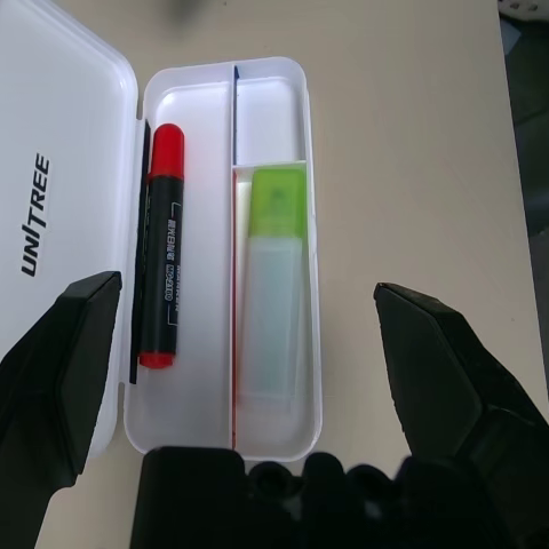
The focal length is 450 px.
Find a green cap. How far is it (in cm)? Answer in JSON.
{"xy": [279, 189], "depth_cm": 21.6}
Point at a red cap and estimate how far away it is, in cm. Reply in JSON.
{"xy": [167, 154], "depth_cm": 23.1}
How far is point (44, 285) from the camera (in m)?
0.187
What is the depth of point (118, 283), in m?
0.121
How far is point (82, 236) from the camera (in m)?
0.207
